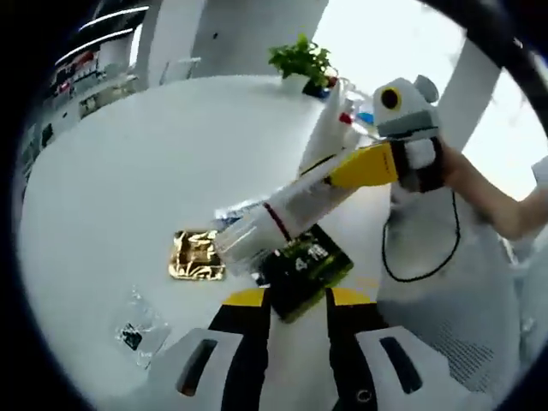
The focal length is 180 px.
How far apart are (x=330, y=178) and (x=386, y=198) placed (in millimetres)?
329

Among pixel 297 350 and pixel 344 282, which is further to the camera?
pixel 344 282

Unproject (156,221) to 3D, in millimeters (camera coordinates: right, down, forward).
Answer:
(-171, 12, 181)

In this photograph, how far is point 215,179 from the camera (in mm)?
258

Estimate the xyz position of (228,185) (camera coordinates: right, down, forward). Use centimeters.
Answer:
(-9.6, -3.9, 25.8)

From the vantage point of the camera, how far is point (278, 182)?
0.294 meters

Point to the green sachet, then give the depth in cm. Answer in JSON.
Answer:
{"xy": [306, 264], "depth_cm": 20.6}

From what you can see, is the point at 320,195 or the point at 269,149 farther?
the point at 269,149

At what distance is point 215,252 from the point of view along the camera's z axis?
184 mm

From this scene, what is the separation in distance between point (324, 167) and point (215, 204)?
0.170 m

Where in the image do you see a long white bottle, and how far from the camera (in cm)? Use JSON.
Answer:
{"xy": [282, 218], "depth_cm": 10.3}

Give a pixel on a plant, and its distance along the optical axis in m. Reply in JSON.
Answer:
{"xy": [304, 60], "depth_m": 0.708}

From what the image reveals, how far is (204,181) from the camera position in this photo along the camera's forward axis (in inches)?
9.83

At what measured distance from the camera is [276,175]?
0.996 feet

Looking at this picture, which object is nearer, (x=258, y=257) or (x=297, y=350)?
(x=258, y=257)

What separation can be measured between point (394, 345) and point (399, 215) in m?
0.327

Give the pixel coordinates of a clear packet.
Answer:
(137, 321)

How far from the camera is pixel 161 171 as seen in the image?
0.771 feet

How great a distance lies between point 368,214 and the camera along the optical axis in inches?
12.18

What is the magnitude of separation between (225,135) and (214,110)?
0.187 meters

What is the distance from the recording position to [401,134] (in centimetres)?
16.3
